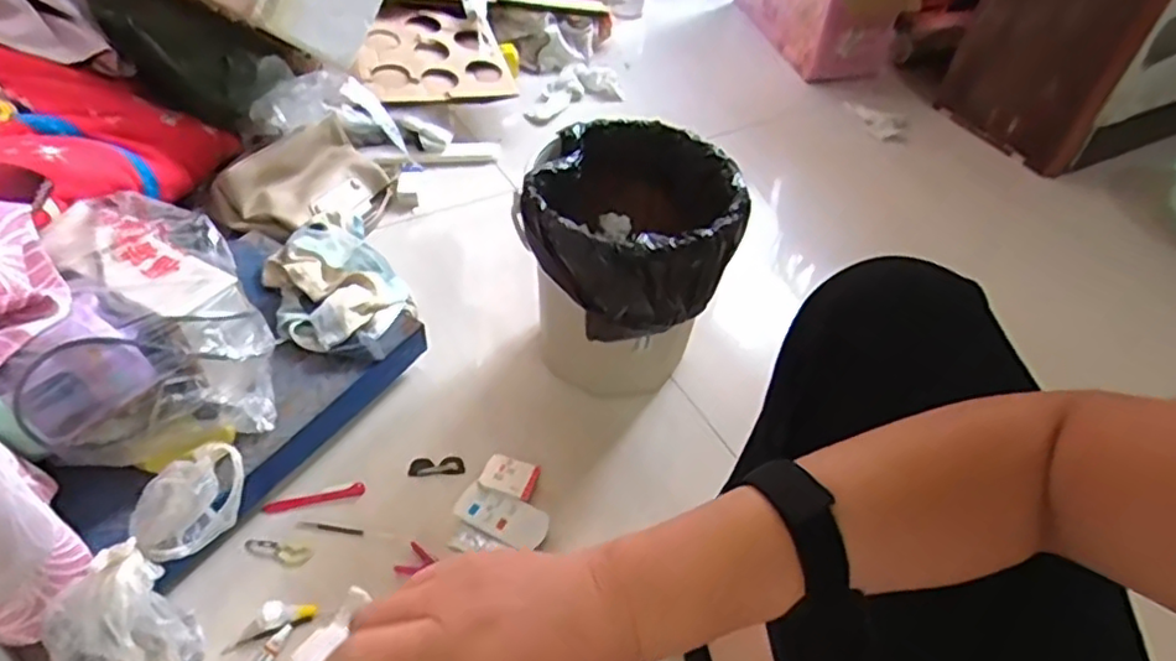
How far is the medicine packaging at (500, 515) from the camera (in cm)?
79.1
